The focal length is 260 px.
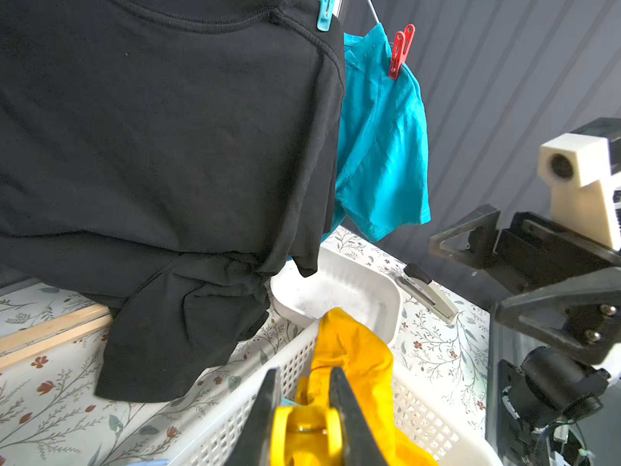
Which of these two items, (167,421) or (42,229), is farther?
(167,421)

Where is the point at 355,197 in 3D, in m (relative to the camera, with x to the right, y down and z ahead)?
(0.070, -0.052, 0.410)

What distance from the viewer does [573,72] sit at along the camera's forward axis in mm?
525

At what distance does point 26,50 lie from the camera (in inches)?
8.18

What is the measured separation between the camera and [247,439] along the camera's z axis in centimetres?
5.8

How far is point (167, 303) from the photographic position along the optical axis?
1.229 feet

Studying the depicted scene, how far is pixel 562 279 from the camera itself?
22.9cm

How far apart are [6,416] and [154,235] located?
0.810ft

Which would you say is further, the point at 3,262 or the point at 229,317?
the point at 229,317

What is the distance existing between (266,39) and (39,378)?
0.470 m

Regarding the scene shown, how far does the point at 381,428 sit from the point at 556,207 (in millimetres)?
281

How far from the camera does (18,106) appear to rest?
0.223 meters

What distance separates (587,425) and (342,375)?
0.711 meters

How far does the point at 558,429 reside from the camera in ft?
1.521

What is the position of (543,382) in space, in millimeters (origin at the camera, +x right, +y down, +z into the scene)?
(361, 217, 416)

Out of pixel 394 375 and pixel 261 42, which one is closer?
pixel 261 42

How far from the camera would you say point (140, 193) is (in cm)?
29.9
